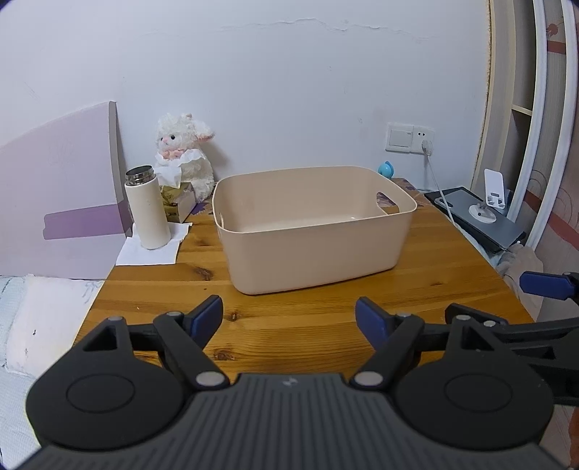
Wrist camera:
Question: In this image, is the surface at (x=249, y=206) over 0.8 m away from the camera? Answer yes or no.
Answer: no

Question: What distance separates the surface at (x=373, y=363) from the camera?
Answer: 0.066 m

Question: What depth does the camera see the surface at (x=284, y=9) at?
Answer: 0.519 m

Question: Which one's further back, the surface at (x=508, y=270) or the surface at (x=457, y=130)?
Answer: the surface at (x=457, y=130)

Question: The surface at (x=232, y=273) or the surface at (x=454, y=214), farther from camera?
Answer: the surface at (x=454, y=214)

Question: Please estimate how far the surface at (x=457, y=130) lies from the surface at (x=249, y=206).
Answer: 0.747 m

